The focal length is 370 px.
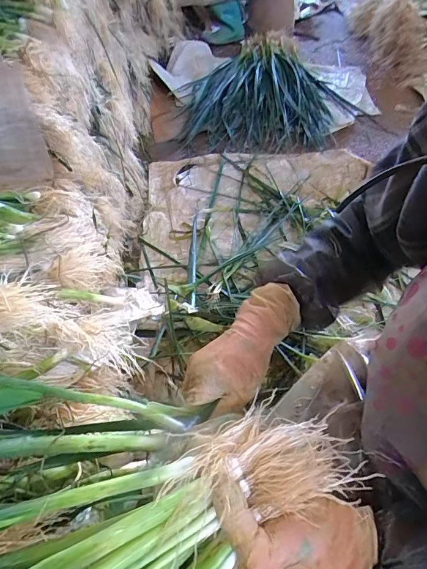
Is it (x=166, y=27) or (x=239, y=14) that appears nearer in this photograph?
(x=166, y=27)

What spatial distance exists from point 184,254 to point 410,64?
146.6cm

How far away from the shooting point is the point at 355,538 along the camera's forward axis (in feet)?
0.887

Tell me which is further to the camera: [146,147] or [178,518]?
[146,147]

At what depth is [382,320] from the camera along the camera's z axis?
2.773 ft

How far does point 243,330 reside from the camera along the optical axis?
1.209ft

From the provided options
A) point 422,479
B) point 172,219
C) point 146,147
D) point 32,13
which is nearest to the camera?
point 422,479

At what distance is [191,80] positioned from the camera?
1582mm

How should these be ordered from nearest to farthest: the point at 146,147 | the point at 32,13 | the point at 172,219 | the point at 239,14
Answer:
the point at 32,13
the point at 172,219
the point at 146,147
the point at 239,14

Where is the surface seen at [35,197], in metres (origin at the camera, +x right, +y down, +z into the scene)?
(-0.287, -0.139, 0.595)

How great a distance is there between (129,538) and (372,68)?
2.063 m

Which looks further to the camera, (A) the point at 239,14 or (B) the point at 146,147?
(A) the point at 239,14

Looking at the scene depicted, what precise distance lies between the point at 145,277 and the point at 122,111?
498mm

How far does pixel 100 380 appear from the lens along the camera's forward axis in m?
0.513

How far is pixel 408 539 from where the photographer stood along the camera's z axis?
0.274 metres

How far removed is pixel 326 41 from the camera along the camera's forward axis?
1970mm

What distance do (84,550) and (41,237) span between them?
358 mm

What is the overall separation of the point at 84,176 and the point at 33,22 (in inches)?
12.03

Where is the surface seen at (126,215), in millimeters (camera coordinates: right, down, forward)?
(-256, -205, 1092)

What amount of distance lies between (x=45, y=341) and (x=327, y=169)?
3.455ft

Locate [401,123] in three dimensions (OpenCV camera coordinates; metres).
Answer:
(0.744, -0.635, 1.463)

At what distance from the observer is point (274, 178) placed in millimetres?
1207

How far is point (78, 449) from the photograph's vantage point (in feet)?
1.038
